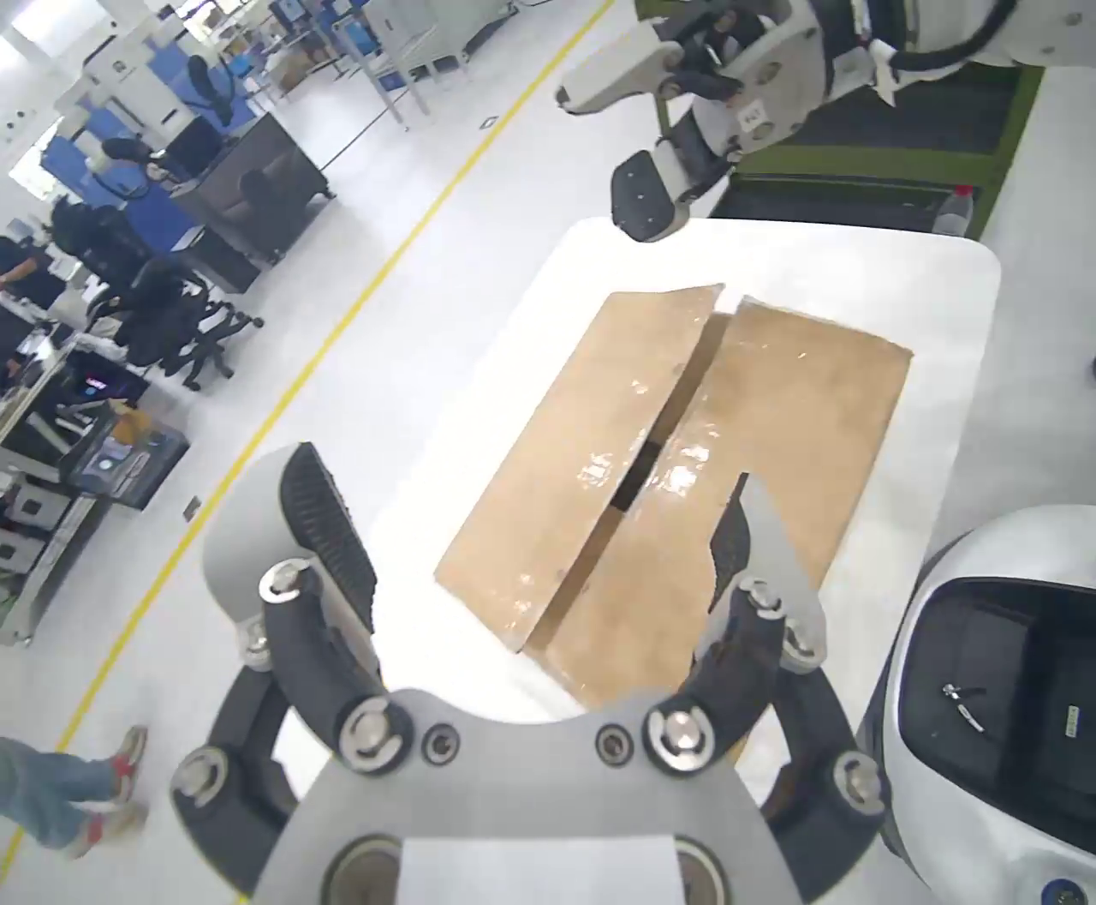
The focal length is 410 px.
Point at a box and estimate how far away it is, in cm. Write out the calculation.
Location: (580, 554)
Edges: (561, 681), (793, 313)
Size in the image = √((793 - 561)² + (681 - 313)²) = 435 px
Physical size ≈ 31.2 cm
Depth = focal length × physical size / size in the image = 410 × 31.2 / 435 = 29.4 cm
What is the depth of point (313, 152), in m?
4.024
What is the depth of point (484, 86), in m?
3.027
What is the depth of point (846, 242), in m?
0.491
